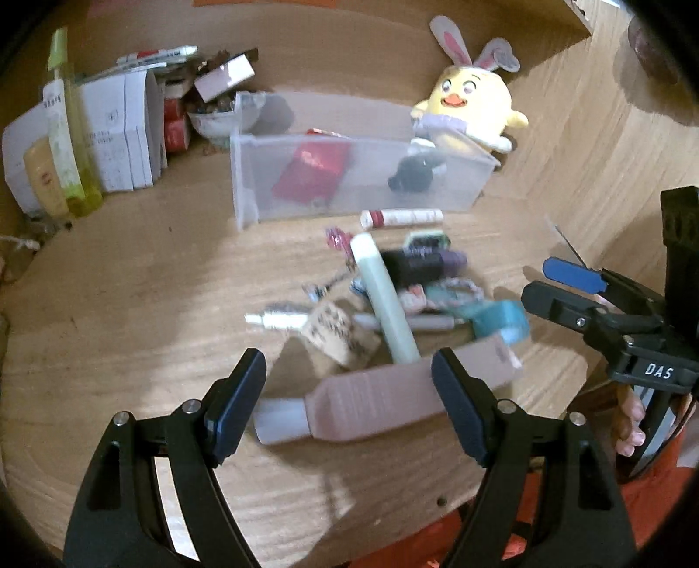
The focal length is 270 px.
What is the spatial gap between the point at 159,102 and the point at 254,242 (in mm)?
207

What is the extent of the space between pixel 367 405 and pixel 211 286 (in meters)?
0.124

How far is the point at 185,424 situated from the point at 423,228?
0.240 m

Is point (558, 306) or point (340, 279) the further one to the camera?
point (340, 279)

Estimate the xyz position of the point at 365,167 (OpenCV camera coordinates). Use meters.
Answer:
(0.013, -0.090, 0.198)

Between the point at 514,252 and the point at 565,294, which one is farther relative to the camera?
the point at 514,252

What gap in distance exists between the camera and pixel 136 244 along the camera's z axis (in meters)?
0.169

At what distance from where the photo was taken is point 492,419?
0.065 m

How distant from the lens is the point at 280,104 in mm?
255

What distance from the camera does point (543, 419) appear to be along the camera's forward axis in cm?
6.0

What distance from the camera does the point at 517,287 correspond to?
0.723 feet

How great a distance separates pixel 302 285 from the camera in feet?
0.582

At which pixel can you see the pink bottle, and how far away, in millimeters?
(384, 400), 109 millimeters

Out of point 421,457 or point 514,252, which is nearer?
point 421,457

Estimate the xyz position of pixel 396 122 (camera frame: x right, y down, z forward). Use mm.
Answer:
(66, -224, 324)

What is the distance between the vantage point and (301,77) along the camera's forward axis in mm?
321

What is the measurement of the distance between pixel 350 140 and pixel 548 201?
0.379 m

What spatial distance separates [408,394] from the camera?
0.112 meters
